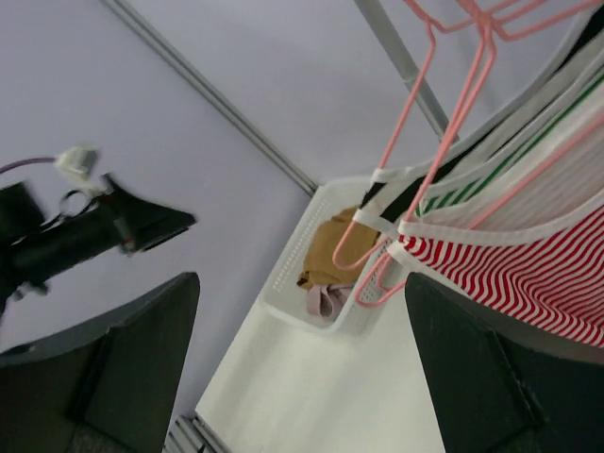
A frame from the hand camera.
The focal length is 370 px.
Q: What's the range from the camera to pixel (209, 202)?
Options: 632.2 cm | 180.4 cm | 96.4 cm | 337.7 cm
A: 96.4 cm
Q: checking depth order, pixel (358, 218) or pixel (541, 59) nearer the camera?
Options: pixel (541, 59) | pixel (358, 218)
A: pixel (358, 218)
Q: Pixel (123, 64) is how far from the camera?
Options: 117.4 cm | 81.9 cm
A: 81.9 cm
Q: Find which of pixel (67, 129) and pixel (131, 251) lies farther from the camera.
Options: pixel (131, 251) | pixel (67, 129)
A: pixel (67, 129)
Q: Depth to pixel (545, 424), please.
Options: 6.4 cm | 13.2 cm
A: 6.4 cm
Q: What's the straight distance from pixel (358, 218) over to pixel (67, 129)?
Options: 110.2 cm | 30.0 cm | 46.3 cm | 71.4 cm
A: 71.4 cm
